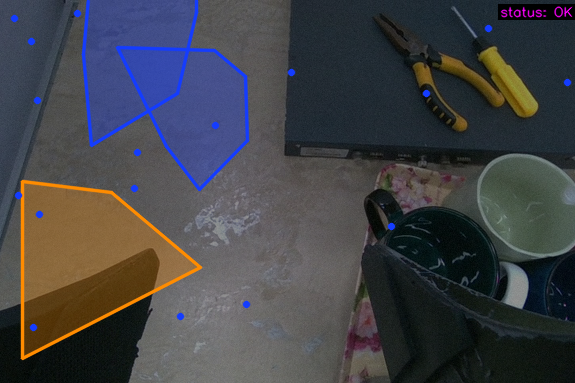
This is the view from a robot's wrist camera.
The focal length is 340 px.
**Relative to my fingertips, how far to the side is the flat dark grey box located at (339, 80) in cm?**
right 6.7 cm

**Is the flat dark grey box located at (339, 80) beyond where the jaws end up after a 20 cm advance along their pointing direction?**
yes

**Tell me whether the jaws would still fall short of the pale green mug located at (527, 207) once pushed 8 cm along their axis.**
yes

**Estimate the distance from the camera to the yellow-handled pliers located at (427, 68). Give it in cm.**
35.1 cm

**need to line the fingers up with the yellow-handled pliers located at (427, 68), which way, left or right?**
right

